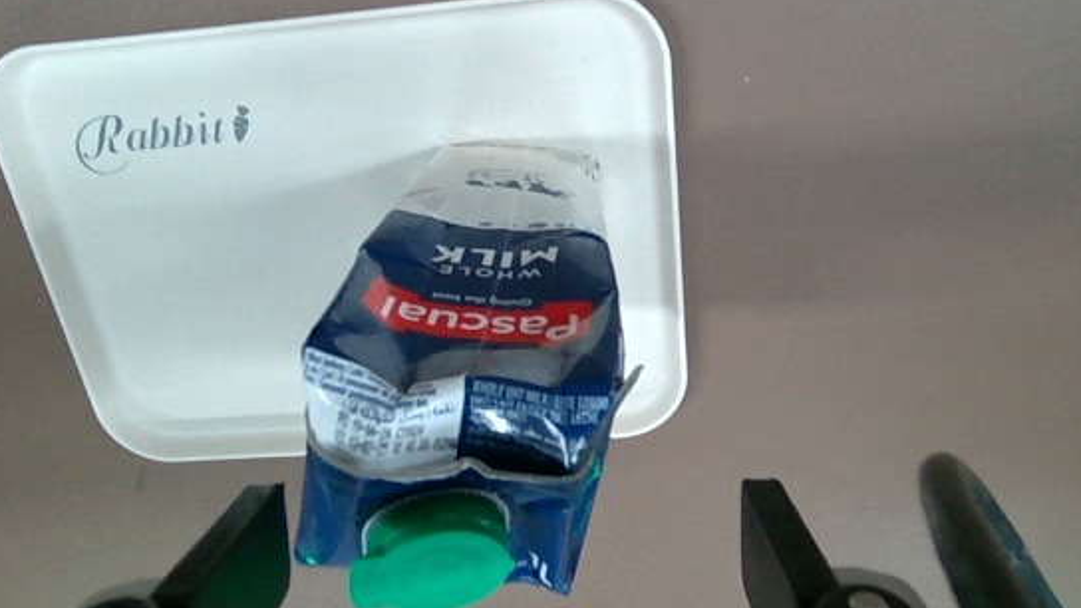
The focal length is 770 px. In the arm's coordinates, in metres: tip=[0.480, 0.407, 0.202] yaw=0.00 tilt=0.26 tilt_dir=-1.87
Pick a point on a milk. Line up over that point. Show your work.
Milk: at (463, 372)
Where the gripper would land: (514, 493)
Error right in the picture: about -0.012 m
Error up in the picture: about 0.023 m
Picture right, in the arm's axes = (cos(yaw), sin(yaw)) = (cos(0.00), sin(0.00)) = (1.000, 0.000)
Picture up, in the arm's axes = (-sin(yaw), cos(yaw)) = (0.000, 1.000)
Move = error right * picture right + error up * picture up = -0.012 * (1.000, 0.000) + 0.023 * (0.000, 1.000) = (-0.012, 0.023) m
Target = tip + move = (0.480, 0.407) + (-0.012, 0.023) = (0.468, 0.430) m
Length of the move = sqrt((-0.012)^2 + 0.023^2) = 0.026 m
Lined up before the move (within 0.02 m)? 0.026 >= 0.02, so no
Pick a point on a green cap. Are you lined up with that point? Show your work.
Green cap: at (438, 557)
Where the gripper would land: (514, 493)
Error right in the picture: about -0.014 m
Error up in the picture: about -0.006 m
Picture right, in the arm's axes = (cos(yaw), sin(yaw)) = (cos(0.00), sin(0.00)) = (1.000, 0.000)
Picture up, in the arm's axes = (-sin(yaw), cos(yaw)) = (0.000, 1.000)
Move = error right * picture right + error up * picture up = -0.014 * (1.000, 0.000) + (-0.006) * (0.000, 1.000) = (-0.014, -0.006) m
Target = tip + move = (0.480, 0.407) + (-0.014, -0.006) = (0.466, 0.401) m
Length of the move = sqrt((-0.014)^2 + (-0.006)^2) = 0.015 m
Lined up (within 0.02 m)? 0.015 < 0.02, so yes
